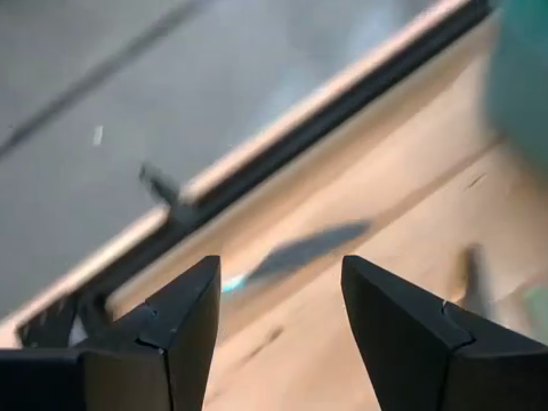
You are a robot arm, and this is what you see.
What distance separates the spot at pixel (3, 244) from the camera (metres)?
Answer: 1.431 metres, roughly.
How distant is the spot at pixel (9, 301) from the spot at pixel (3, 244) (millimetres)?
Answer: 244 millimetres or so.
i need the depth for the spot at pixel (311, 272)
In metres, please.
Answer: About 0.294 metres.
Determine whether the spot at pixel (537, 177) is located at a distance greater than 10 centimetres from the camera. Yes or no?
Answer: Yes
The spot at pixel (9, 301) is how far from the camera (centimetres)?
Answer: Approximately 134.0 centimetres.
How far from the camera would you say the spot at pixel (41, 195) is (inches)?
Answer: That's 58.0 inches.
